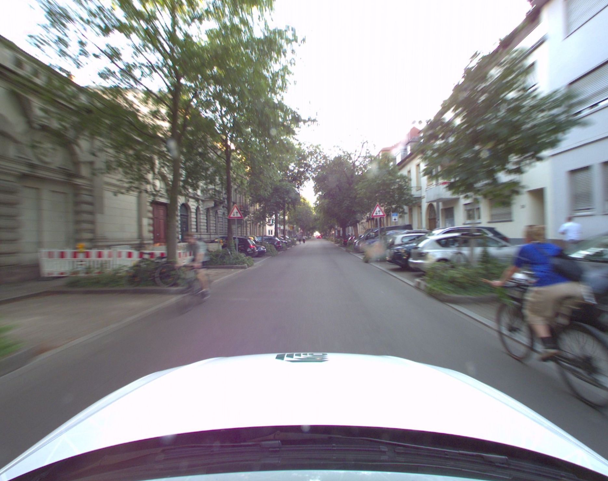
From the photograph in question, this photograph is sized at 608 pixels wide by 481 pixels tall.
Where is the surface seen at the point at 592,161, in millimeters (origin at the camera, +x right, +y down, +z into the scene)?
(10024, -2721, 11123)

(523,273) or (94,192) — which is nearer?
(523,273)

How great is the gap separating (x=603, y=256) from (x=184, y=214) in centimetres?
2457

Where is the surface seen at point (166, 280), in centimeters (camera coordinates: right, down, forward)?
(-415, 119, 953)

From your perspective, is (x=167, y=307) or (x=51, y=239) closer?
(x=167, y=307)

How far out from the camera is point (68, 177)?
12.8m

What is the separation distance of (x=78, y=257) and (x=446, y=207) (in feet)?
74.1

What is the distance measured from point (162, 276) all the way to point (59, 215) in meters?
6.87

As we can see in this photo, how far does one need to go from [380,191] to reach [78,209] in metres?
14.9

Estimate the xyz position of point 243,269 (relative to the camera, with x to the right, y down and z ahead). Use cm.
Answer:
(-301, 144, 1586)

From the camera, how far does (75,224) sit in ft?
43.9

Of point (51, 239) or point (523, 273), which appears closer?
point (523, 273)

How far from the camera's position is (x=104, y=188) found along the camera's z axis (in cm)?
1484

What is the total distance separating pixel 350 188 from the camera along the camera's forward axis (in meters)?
30.8

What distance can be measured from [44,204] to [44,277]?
2945 mm

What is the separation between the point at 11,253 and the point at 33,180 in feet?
9.56

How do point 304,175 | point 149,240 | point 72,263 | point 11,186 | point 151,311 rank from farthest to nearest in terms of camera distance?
point 304,175 > point 149,240 > point 72,263 > point 11,186 > point 151,311

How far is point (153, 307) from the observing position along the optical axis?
729 centimetres

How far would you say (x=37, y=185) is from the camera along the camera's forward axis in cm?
1167

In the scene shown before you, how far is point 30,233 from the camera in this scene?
11.4 meters

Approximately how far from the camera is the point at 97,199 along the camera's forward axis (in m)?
14.2

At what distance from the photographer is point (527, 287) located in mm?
3591

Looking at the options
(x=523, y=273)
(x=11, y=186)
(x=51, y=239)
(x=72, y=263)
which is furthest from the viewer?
(x=72, y=263)
